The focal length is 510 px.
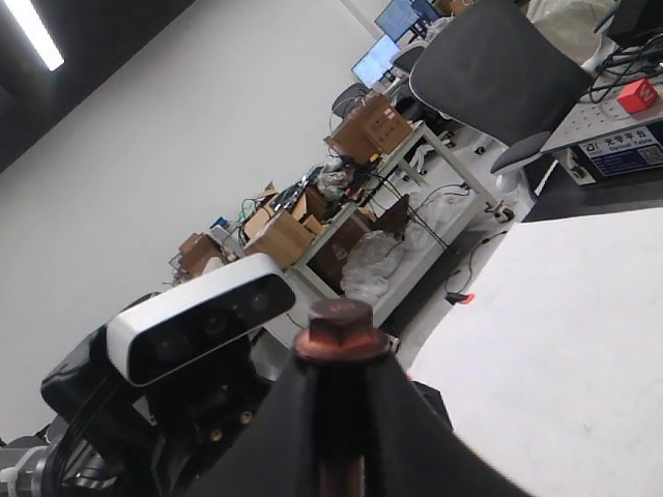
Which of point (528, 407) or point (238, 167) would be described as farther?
point (238, 167)

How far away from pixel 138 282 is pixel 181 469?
352.2cm

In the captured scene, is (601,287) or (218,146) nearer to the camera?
(601,287)

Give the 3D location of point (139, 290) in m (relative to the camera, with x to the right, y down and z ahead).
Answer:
(-1.331, 0.433, 3.476)

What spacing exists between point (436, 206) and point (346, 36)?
1.820 metres

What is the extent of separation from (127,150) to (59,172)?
1.473 feet

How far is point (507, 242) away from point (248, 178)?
118.43 inches

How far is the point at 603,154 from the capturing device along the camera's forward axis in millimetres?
756

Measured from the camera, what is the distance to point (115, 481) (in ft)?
0.688

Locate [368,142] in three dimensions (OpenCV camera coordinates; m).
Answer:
(0.161, -0.415, 2.506)

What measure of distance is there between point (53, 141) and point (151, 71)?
2.608ft

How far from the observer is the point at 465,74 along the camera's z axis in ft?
5.052

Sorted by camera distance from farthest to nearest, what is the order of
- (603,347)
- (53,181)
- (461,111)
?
(53,181), (461,111), (603,347)

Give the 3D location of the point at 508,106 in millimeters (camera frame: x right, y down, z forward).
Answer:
(519, -363, 1545)

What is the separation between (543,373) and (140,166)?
3401 mm

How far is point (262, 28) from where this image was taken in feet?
12.265

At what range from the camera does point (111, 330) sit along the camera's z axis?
21.8 cm

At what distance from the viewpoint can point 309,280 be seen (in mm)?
2339

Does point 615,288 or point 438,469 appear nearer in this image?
point 438,469

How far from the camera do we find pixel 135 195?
137.68 inches

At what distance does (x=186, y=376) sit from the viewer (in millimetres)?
240

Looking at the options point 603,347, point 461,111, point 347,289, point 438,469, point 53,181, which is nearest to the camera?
point 438,469

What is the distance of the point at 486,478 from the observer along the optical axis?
65mm
